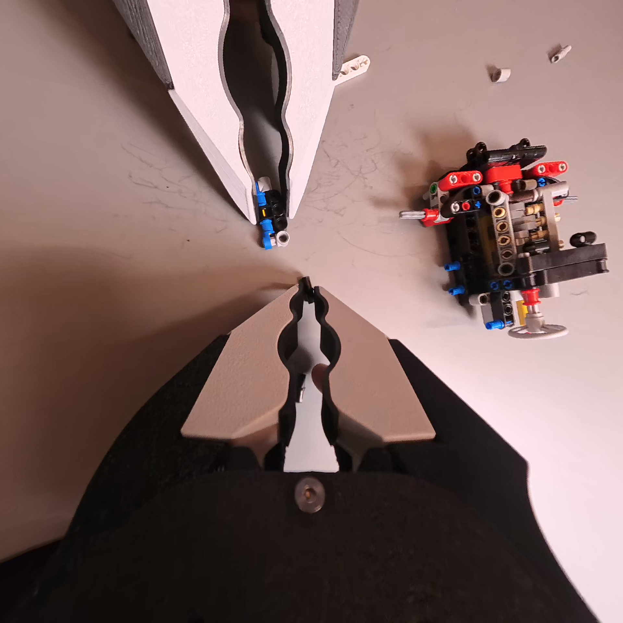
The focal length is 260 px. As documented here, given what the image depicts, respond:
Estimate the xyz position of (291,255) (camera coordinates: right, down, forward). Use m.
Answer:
(-0.012, -0.033, 0.157)

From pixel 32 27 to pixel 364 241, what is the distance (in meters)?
0.208

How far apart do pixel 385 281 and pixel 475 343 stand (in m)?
0.077

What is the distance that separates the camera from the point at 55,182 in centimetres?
13.5

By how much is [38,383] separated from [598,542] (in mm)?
376

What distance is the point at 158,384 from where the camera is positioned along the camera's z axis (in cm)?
14.1

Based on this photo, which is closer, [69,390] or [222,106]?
[222,106]

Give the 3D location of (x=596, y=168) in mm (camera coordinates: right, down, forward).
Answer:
(222, -112, 204)

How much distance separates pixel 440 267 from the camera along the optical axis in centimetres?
17.6

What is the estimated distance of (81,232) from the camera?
0.448 ft

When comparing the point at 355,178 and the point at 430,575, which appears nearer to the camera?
the point at 430,575

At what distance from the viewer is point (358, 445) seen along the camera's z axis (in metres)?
0.070

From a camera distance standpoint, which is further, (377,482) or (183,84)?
(183,84)

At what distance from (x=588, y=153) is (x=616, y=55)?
9.1 centimetres

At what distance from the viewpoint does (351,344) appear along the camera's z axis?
0.092m

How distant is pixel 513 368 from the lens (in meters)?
0.184

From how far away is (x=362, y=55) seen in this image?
170mm
